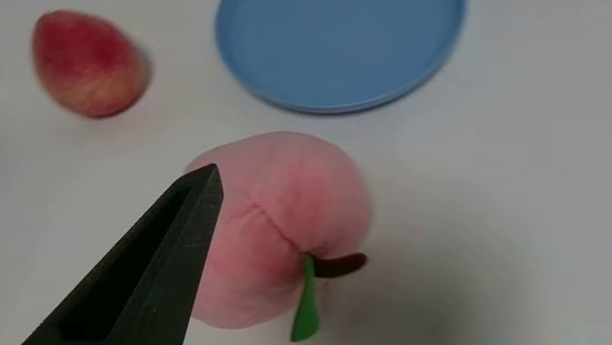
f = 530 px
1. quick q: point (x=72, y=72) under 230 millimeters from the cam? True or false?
false
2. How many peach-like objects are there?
There are two peach-like objects.
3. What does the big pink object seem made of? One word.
Fabric
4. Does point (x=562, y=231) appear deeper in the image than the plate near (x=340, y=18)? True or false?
false
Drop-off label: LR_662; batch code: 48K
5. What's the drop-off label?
LR_662
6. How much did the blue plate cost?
Can't tell from a photo.
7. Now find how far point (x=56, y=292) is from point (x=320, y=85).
approximately 232 millimeters
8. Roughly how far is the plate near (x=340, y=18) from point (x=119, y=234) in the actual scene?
approximately 237 millimeters
